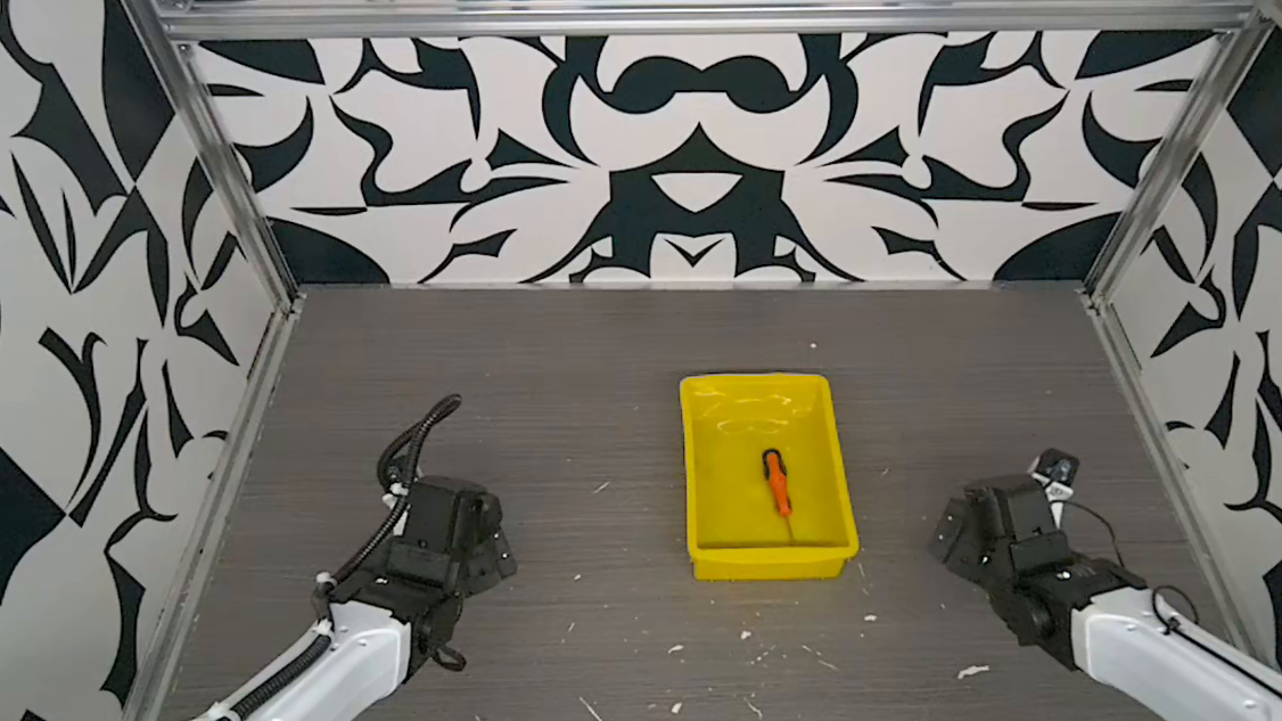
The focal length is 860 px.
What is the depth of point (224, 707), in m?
0.467
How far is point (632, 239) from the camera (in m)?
1.223
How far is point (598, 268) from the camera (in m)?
1.262
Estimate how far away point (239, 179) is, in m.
1.115
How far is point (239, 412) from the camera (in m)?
1.168
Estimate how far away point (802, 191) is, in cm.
116.5
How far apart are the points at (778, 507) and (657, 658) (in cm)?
22.2
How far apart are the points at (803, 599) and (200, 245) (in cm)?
83.9
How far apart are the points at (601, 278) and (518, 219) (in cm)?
15.4
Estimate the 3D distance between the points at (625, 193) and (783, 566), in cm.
53.9
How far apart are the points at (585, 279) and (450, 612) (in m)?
0.688
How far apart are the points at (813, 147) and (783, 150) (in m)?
0.038
